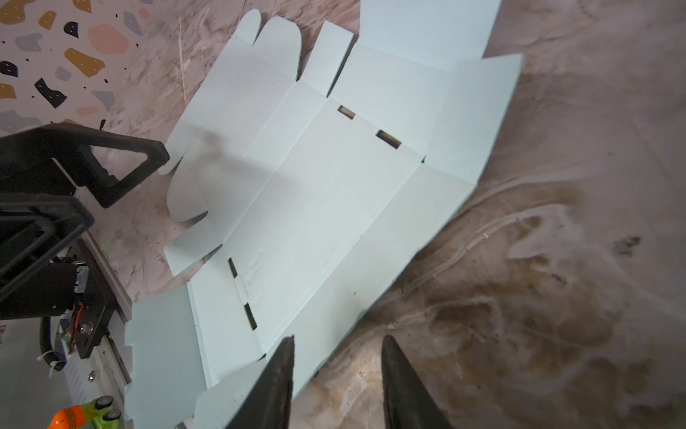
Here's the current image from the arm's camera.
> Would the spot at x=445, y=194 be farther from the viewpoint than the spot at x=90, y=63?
No
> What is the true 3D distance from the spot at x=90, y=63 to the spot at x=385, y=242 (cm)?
71.2 cm
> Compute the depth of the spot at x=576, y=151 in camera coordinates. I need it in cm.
10.8 cm
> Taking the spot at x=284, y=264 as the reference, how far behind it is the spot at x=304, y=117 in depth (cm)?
3.2 cm
